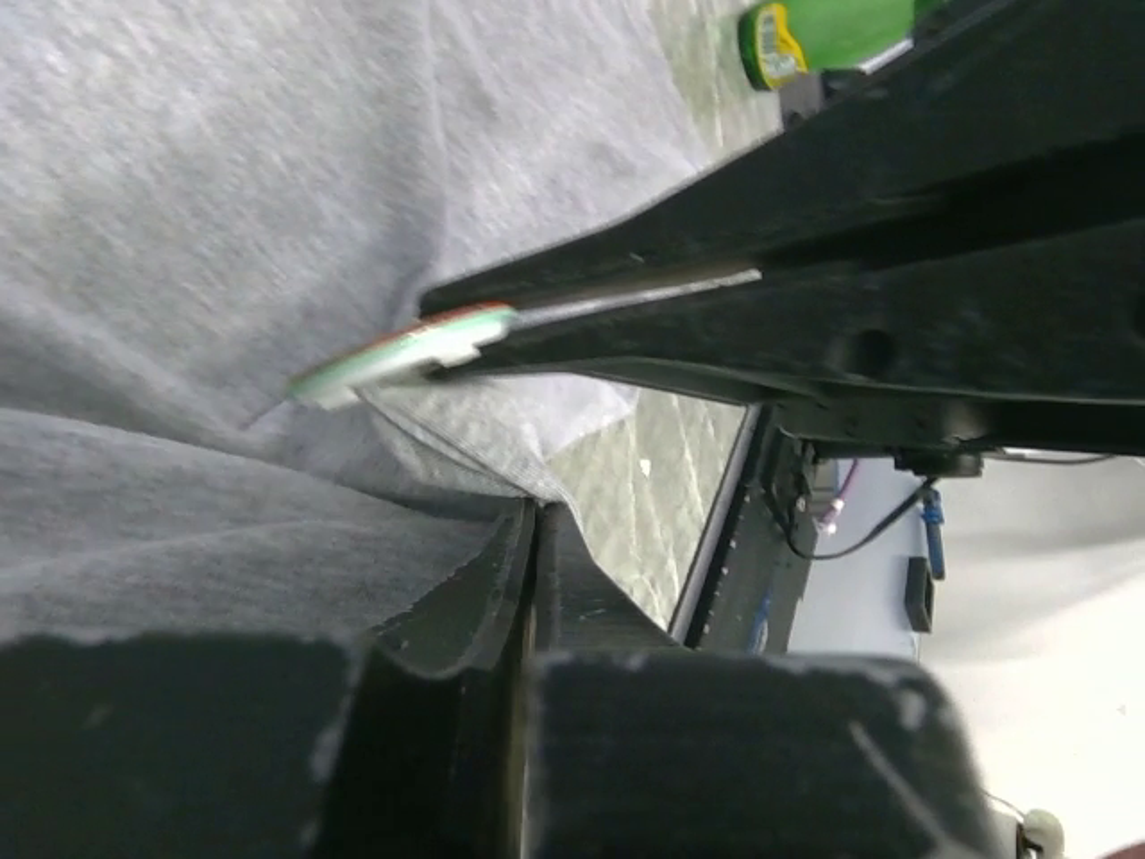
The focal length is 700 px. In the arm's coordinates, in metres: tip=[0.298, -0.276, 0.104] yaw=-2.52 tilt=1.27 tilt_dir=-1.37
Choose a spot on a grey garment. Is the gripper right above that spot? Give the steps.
Grey garment: pixel (240, 183)
Where the gripper would land: (391, 522)
Offset right in the image ~ -0.031 m
Offset up in the image ~ 0.092 m
Image right, in the arm's axes = (cos(yaw), sin(yaw)) = (cos(-2.52), sin(-2.52)) = (-0.813, -0.582)
Image up, in the arm's axes = (-sin(yaw), cos(yaw)) = (0.582, -0.813)
Move = offset right * image right + offset up * image up = -0.031 * (-0.813, -0.582) + 0.092 * (0.582, -0.813) = (0.079, -0.057) m
Target = tip + move = (0.298, -0.276) + (0.079, -0.057) = (0.377, -0.333) m
Length of the move = sqrt(0.079**2 + (-0.057)**2) = 0.097 m
Lined up (within 0.02 m)? 0.097 >= 0.02, so no
